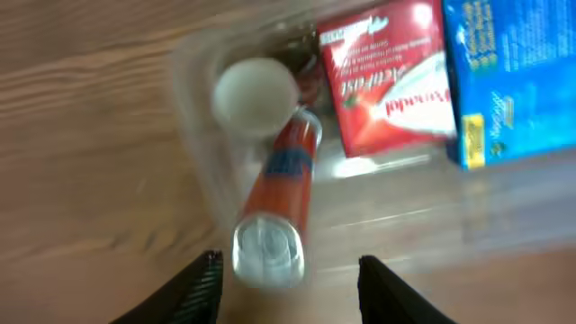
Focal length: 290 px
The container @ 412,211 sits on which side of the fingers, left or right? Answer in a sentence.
With respect to the fingers, the container @ 412,211 is located on the right.
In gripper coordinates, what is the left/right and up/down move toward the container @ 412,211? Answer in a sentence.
The gripper should go 10.7 centimetres to the right and 7.7 centimetres down.
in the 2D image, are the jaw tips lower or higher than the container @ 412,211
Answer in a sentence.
The jaw tips are lower in the 2D image.
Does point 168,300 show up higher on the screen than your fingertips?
No.
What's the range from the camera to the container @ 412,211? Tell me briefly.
The container @ 412,211 sits 25.3 centimetres from the camera.
